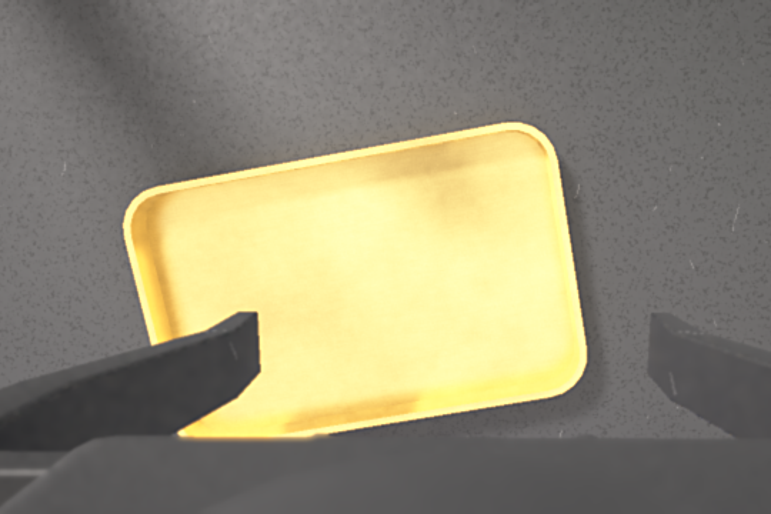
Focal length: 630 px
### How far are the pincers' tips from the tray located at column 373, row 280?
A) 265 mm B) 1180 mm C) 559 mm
A

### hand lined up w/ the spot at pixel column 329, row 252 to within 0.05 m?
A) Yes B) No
B

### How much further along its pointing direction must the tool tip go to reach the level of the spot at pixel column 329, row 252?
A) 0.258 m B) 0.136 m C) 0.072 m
A

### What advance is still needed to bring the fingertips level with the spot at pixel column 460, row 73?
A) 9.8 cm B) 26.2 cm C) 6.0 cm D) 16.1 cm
B

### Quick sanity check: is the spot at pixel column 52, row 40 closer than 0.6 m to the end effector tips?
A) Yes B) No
A

